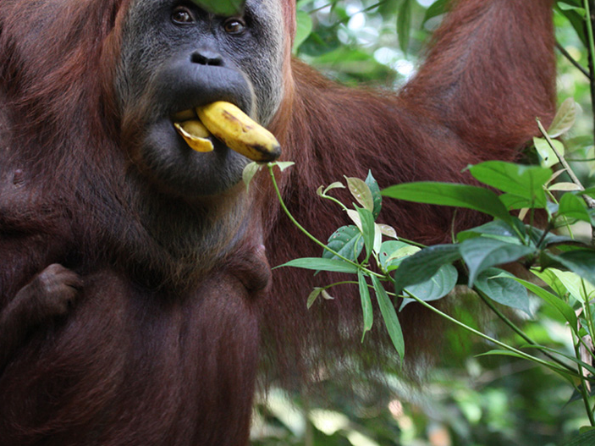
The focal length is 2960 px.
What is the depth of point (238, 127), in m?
3.070
